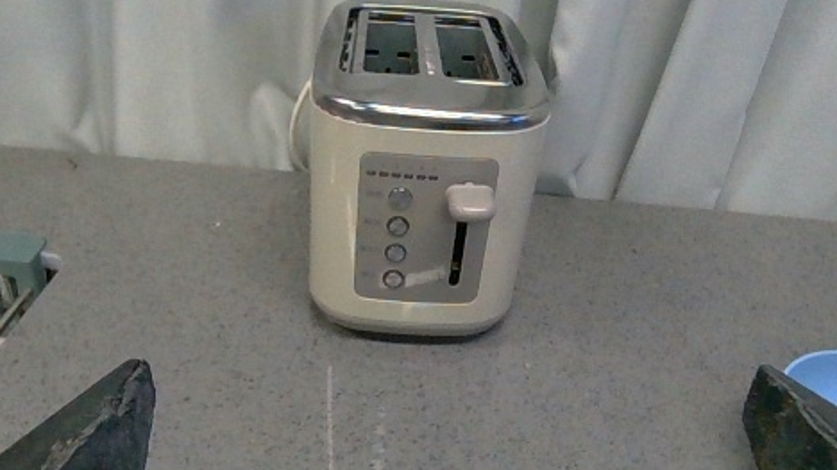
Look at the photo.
- Give your best guess for how wide the toaster is.
- 0.141 m
- Quick one: depth of the toaster?
- 0.430 m
